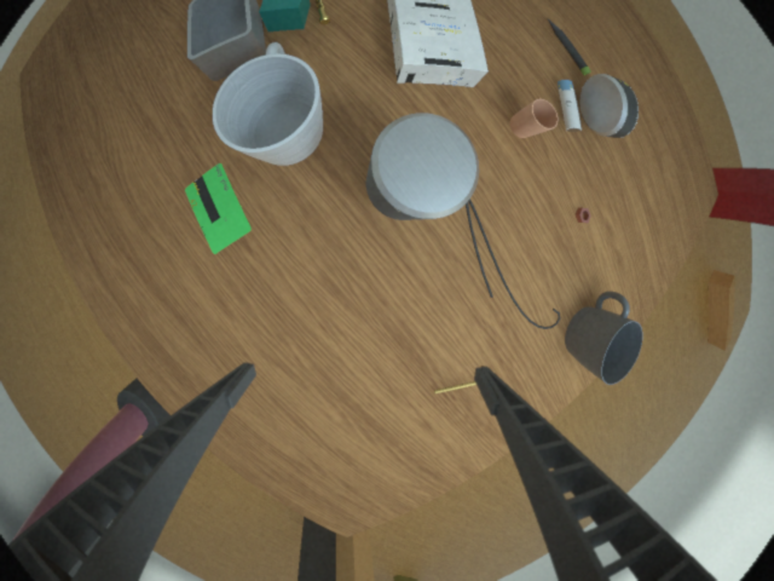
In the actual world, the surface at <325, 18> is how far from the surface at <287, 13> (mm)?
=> 45
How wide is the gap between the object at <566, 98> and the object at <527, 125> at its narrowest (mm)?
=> 54
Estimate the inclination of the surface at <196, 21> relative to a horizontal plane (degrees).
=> 88
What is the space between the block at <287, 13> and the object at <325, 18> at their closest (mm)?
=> 6
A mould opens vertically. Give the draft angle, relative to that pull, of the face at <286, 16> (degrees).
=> 0
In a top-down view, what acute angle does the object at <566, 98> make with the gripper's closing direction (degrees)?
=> 86
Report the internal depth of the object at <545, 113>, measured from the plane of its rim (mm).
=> 49
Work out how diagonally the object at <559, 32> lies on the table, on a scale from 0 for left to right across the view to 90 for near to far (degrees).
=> 55
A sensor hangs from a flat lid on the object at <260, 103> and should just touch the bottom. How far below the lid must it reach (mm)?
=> 82
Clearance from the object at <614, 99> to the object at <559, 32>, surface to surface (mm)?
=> 28
